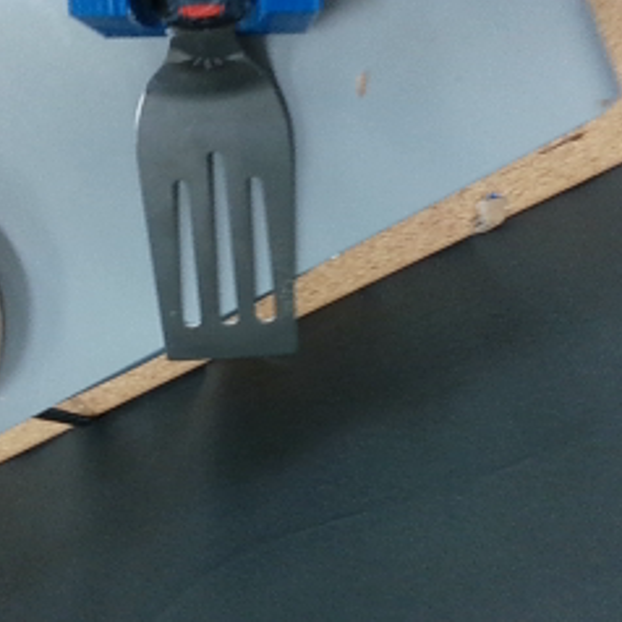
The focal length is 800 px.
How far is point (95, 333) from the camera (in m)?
0.25
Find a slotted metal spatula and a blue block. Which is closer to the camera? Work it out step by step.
Slotted metal spatula: pixel (215, 142), depth ≈ 21.6 cm
Blue block: pixel (278, 16), depth ≈ 16.5 cm
Comparison: 16.5 < 21.6
Closer to the camera: blue block
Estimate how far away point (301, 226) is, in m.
0.23
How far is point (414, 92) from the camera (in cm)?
21.6
